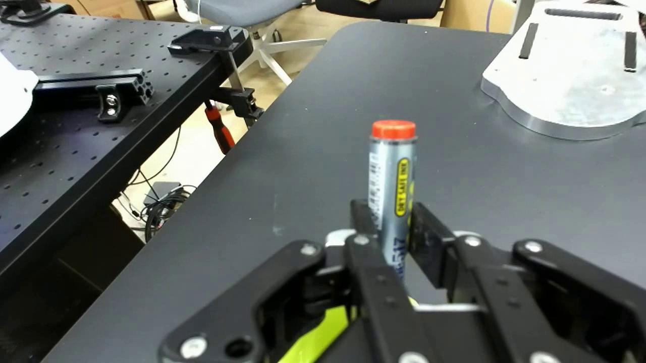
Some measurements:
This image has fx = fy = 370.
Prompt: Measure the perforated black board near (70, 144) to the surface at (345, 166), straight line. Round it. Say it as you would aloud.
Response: Thirty centimetres

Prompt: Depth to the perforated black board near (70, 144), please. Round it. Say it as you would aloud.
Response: Forty centimetres

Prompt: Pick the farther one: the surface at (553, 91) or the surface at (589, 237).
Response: The surface at (553, 91)

